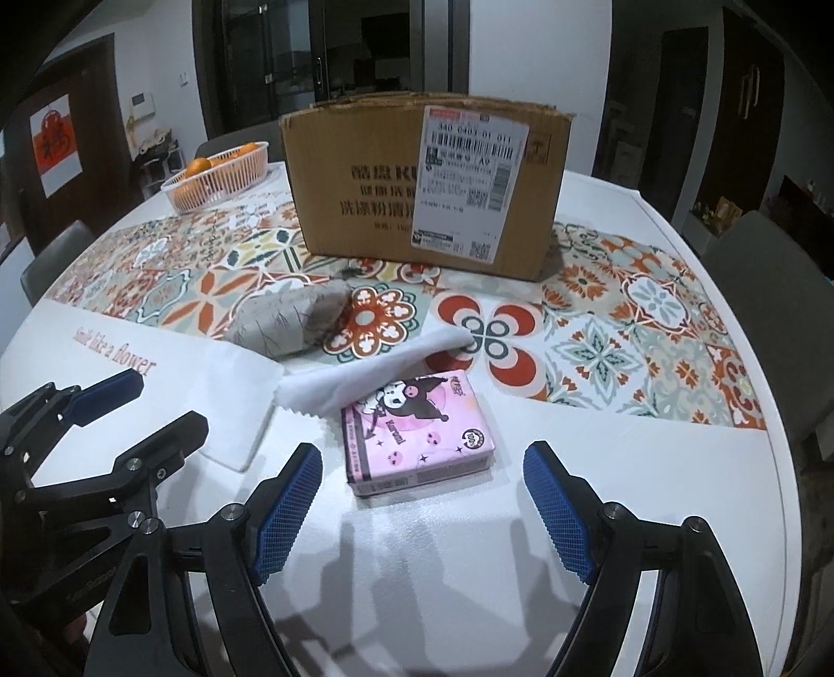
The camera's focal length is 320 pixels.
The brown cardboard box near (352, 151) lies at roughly 211 mm from the camera.
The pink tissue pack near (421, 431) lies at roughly 151 mm from the camera.
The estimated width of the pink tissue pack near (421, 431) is 68 mm.
